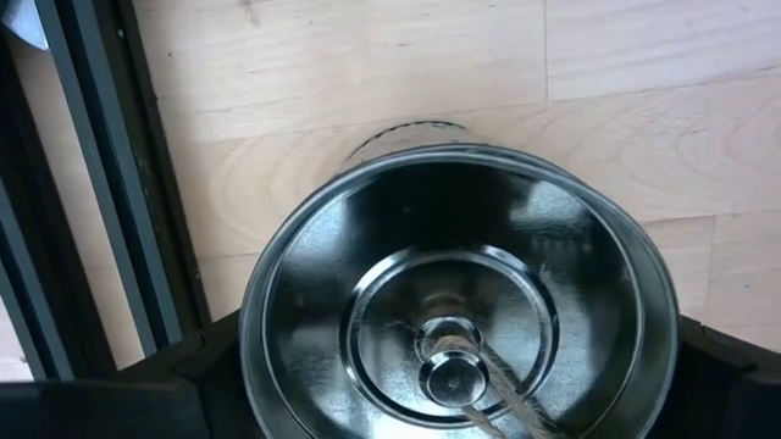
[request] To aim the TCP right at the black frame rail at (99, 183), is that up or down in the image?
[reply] up
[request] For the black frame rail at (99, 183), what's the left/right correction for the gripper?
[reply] left by 0.115 m
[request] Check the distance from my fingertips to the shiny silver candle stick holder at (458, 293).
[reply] ~0.041 m
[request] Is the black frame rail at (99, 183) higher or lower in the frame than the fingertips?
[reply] higher
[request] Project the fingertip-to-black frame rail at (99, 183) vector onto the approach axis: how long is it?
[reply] ~0.039 m
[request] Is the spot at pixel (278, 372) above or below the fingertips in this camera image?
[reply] below
